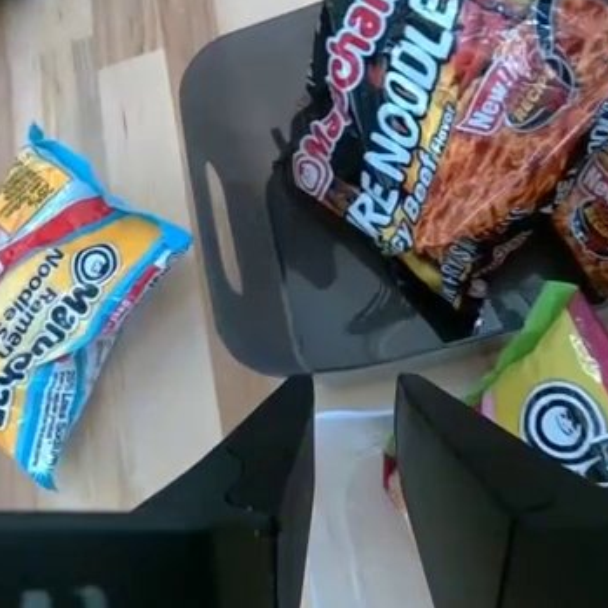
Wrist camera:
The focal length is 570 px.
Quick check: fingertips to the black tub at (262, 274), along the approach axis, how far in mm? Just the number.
170
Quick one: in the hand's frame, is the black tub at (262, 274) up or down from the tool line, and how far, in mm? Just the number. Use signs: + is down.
28
